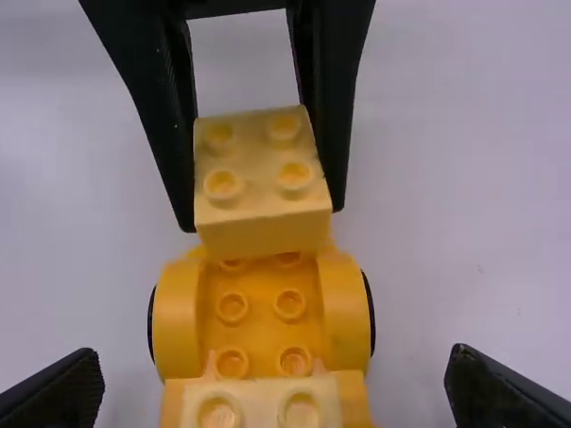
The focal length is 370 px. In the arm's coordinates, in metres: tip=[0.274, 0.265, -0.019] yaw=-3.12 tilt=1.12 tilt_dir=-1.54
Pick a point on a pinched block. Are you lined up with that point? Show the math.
Pinched block: pixel (260, 161)
Going straight down, the gripper lands at: (272, 367)
Gap right in the image ≈ -0.001 m
Gap up in the image ≈ 0.039 m
Image right, in the arm's axes = (cos(yaw), sin(yaw)) = (cos(-3.12), sin(-3.12)) = (-1.000, -0.022)
Image up, in the arm's axes = (-sin(yaw), cos(yaw)) = (0.022, -1.000)
Move = gap right × image right + gap up × image up = -0.001 × (-1.000, -0.022) + 0.039 × (0.022, -1.000) = (0.002, -0.039) m
Goal = tip + move = (0.274, 0.265) + (0.002, -0.039) = (0.276, 0.226) m
Length of the move = √(0.002² + (-0.039)²) = 0.039 m
Lined up (within 0.02 m)? 0.039 ≥ 0.02, so no
